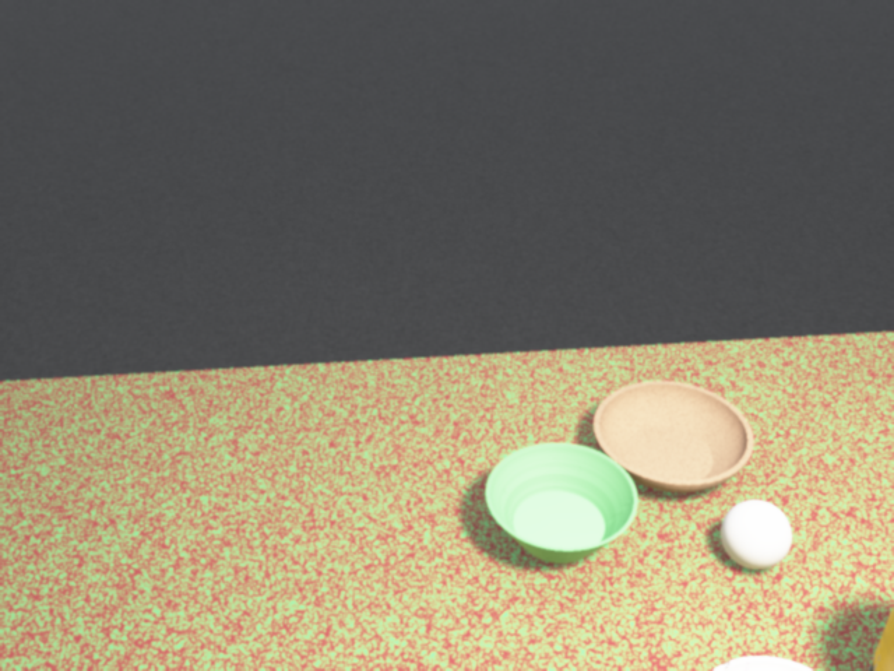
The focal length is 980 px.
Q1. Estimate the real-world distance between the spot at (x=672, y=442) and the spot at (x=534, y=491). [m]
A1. 0.11m.

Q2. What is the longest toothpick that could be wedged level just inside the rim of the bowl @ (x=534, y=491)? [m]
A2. 0.09m.

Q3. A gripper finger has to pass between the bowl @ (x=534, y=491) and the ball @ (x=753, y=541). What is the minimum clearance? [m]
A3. 0.05m.

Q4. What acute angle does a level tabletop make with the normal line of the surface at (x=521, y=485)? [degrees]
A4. 32 deg.

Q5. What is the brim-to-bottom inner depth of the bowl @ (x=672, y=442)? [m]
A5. 0.02m.

